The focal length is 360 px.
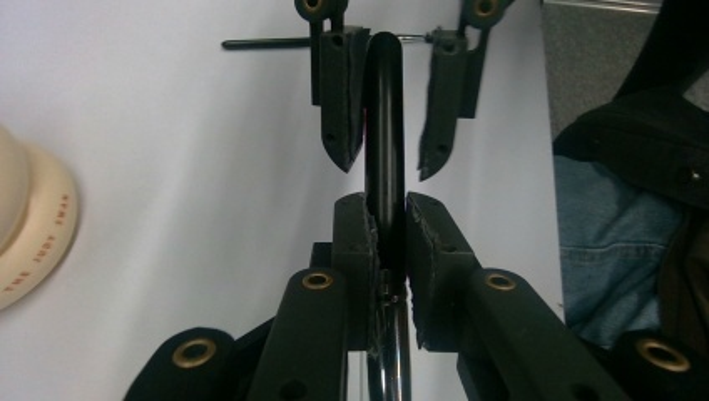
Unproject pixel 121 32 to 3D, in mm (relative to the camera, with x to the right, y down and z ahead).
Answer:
(-173, -125, 267)

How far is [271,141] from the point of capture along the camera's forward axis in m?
0.229

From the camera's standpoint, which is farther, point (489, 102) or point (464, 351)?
point (489, 102)

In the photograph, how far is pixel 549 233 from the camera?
0.203 meters

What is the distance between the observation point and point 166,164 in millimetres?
224

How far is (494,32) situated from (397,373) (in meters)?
0.253

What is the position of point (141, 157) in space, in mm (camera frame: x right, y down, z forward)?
(-134, -27, 227)

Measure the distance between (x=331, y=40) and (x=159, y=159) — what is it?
0.595ft

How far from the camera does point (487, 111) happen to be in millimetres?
234

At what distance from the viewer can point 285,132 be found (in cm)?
23.1

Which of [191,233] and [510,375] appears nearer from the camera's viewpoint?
[510,375]

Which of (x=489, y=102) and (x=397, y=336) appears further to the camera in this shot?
(x=489, y=102)

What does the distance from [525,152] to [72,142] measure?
0.943ft

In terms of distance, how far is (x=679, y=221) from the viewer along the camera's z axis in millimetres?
280

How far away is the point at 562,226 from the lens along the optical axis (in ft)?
0.964

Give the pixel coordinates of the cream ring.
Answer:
(37, 243)

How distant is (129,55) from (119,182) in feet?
0.335

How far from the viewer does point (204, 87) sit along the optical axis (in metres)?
0.246
